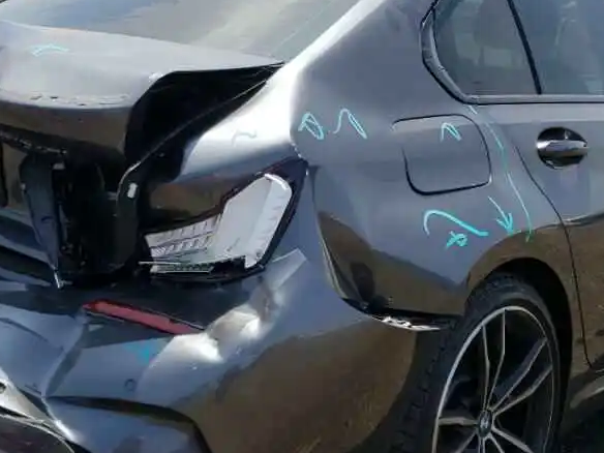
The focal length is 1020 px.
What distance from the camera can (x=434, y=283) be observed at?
221 cm

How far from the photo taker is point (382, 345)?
209 centimetres

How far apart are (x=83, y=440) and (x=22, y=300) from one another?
33 cm

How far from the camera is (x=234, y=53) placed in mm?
2234

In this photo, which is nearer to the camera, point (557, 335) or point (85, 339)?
point (85, 339)

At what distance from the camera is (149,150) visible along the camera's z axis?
6.41 feet

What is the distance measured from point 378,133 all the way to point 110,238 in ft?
2.04

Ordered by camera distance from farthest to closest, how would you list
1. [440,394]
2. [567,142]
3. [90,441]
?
1. [567,142]
2. [440,394]
3. [90,441]

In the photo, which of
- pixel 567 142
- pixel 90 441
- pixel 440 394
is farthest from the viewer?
pixel 567 142

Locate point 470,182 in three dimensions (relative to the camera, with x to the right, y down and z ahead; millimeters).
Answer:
(388, -101, 2377)

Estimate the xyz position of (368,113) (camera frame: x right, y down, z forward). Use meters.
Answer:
(0.14, -0.24, 2.21)

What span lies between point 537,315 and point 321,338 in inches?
34.9

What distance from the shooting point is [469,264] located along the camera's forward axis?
230 centimetres

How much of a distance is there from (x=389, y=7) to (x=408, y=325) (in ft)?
2.55

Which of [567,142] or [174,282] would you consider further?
[567,142]

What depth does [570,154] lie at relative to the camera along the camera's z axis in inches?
108

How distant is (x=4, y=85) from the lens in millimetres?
1986

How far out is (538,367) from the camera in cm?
274

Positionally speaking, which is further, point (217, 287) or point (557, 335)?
point (557, 335)

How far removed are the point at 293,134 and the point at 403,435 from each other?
0.72 metres

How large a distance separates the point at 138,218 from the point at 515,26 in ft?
4.56

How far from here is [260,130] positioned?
2.00 metres

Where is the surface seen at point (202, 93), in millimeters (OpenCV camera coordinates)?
(-200, -266, 2041)
